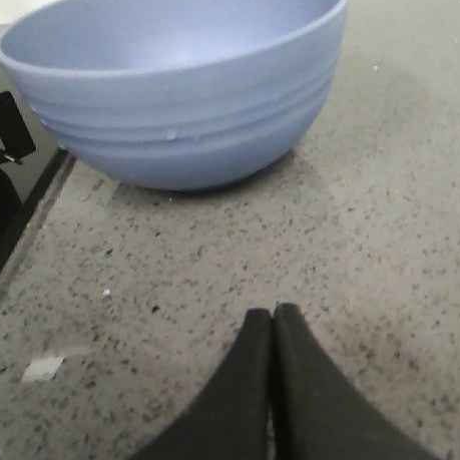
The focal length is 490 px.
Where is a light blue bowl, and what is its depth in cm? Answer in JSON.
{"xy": [177, 74], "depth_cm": 15.6}
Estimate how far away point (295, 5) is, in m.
0.260
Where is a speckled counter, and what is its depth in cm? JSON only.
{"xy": [403, 240], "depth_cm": 19.1}
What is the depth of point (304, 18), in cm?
25.9
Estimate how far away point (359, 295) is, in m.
0.171
